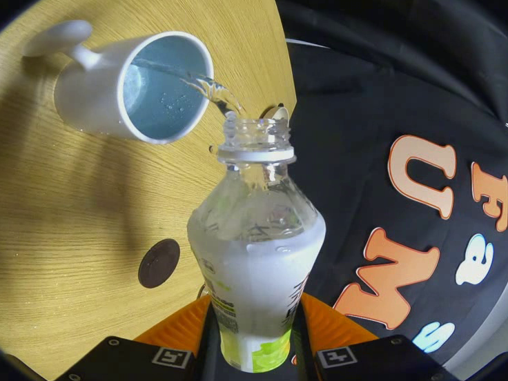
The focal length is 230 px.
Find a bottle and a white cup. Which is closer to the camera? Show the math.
Bottle: at (254, 253), depth ≈ 7.5 cm
White cup: at (134, 88), depth ≈ 15.2 cm
Depths: 7.5 < 15.2
Closer: bottle
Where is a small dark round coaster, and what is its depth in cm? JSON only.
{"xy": [158, 263], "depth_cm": 35.2}
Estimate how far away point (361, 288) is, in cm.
59.6
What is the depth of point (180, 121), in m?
0.14
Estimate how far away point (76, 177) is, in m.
0.15
